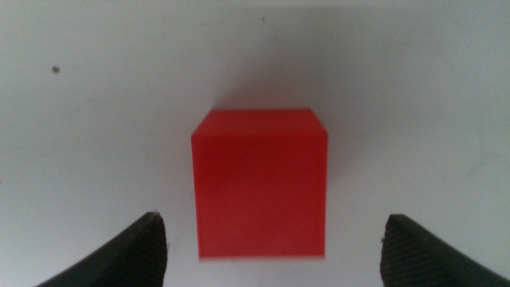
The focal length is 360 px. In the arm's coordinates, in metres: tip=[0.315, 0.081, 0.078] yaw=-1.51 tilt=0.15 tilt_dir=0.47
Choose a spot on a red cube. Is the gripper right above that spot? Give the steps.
Red cube: pixel (260, 183)
Going straight down, the gripper lands at: (275, 209)
Error right in the image ≈ -0.006 m
Error up in the image ≈ 0.010 m
Image right, in the arm's axes = (cos(yaw), sin(yaw)) = (cos(-1.51), sin(-1.51)) = (0.061, -0.998)
Image up, in the arm's axes = (-sin(yaw), cos(yaw)) = (0.998, 0.061)
Move = error right · image right + error up · image up = -0.006 · (0.061, -0.998) + 0.010 · (0.998, 0.061) = (0.010, 0.007) m
Goal = tip + move = (0.315, 0.081) + (0.010, 0.007) = (0.325, 0.088) m
Length of the move = √(0.010² + 0.007²) = 0.012 m
Lined up (within 0.02 m)? 0.012 < 0.02, so yes
